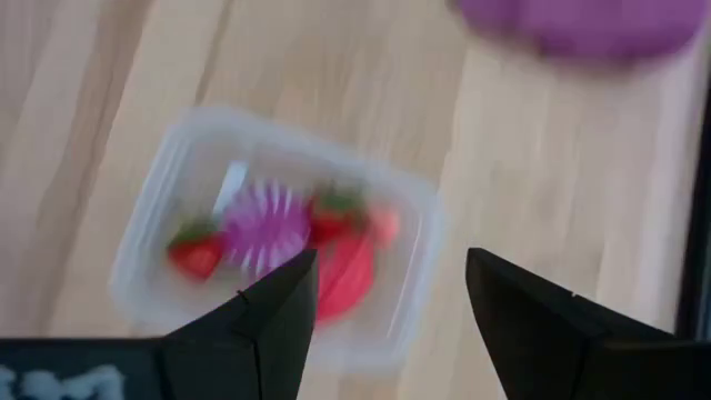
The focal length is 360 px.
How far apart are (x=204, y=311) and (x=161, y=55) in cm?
17.3

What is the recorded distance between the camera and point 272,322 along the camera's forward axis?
0.214 ft

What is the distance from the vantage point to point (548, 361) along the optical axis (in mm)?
67

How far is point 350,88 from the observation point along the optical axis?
0.278m

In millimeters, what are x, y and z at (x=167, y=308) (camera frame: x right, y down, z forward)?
(-122, 68, 231)

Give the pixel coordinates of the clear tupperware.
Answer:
(167, 178)

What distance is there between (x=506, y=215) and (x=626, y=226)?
14.7cm

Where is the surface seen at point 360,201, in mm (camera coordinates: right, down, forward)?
(3, -1, 275)

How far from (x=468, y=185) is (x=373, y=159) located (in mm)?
87

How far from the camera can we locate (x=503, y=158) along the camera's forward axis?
0.318 metres

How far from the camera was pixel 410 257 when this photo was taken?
286 mm

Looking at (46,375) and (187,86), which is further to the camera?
(187,86)

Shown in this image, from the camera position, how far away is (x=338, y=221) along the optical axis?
23.2 centimetres

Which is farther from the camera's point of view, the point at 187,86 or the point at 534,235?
the point at 534,235

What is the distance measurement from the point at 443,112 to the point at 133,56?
0.755ft

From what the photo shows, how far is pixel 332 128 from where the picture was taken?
271mm

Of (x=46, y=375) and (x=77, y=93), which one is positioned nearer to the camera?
(x=46, y=375)

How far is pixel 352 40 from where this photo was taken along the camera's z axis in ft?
0.919
